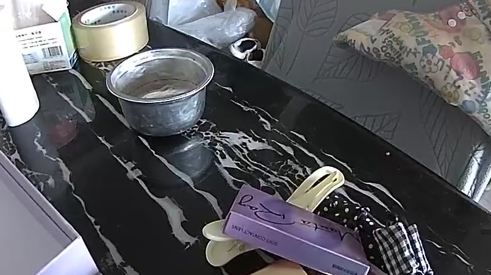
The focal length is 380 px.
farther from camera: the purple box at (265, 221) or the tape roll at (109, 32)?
tape roll
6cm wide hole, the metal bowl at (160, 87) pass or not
no
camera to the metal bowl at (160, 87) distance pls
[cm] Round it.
38
